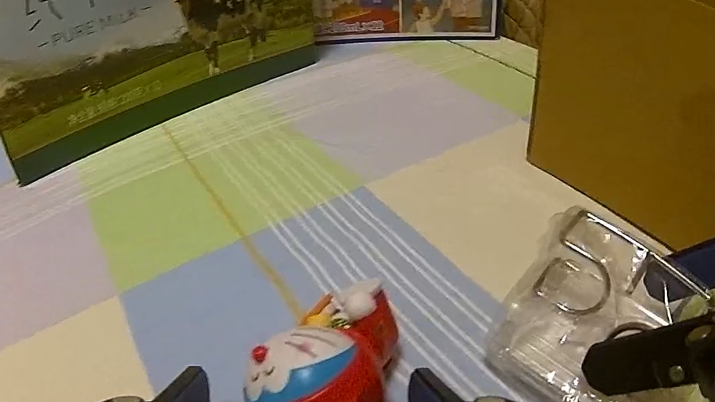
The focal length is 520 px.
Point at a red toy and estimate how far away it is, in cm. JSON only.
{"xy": [314, 385], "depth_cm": 14.2}
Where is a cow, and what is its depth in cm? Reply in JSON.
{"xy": [214, 7], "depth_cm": 34.5}
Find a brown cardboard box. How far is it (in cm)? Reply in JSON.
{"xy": [687, 91], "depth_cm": 17.9}
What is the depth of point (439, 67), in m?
0.416
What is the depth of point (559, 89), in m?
0.248
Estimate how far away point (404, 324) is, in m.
0.209
